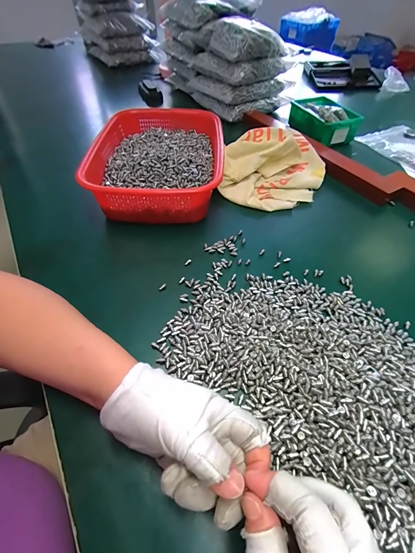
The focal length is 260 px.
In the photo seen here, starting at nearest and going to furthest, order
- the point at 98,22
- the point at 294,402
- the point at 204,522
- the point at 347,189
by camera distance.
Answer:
the point at 204,522
the point at 294,402
the point at 347,189
the point at 98,22

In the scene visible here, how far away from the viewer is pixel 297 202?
44.3 centimetres

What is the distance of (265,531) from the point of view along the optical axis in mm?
147

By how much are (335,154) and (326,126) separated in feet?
0.239

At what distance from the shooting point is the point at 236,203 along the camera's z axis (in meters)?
0.440

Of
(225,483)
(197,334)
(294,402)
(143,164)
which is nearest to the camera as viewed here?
(225,483)

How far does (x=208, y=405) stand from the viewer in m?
0.192

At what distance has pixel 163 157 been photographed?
41.4cm

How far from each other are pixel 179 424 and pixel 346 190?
0.472m

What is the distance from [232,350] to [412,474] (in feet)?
0.549

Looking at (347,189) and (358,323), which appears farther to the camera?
(347,189)

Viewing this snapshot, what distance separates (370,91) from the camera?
81.6 cm

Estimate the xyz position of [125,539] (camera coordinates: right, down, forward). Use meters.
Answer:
(-0.058, 0.187, 0.186)

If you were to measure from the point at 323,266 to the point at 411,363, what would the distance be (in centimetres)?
14.3

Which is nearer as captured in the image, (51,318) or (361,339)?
(51,318)

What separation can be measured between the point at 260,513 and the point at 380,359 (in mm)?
192

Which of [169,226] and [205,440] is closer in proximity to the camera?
[205,440]

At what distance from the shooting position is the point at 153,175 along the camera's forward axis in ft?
1.311

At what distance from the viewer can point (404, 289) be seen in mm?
333

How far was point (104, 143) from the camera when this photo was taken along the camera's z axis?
44.7 centimetres

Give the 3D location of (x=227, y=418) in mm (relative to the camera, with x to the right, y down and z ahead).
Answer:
(15, 106, 195)

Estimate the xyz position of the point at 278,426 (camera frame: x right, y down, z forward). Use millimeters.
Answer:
(60, 128, 224)

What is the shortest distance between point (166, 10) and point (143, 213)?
2.135 ft
